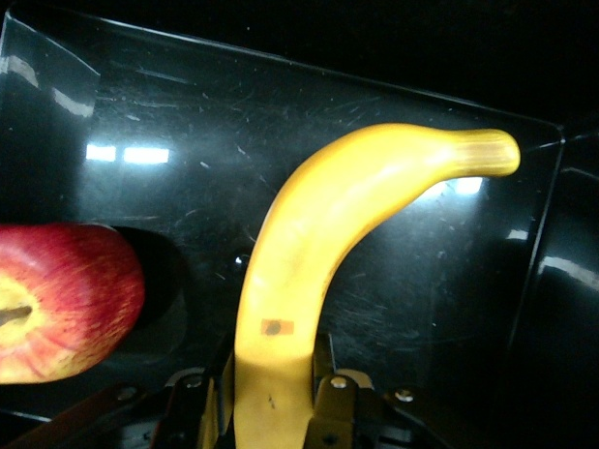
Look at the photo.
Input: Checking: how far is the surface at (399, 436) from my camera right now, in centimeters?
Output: 10cm
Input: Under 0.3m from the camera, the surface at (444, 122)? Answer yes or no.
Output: yes
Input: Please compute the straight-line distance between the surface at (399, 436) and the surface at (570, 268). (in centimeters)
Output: 14cm
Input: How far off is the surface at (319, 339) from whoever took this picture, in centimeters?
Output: 16cm
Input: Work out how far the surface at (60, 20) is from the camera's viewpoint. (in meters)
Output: 0.20m
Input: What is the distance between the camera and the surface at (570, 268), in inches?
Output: 7in
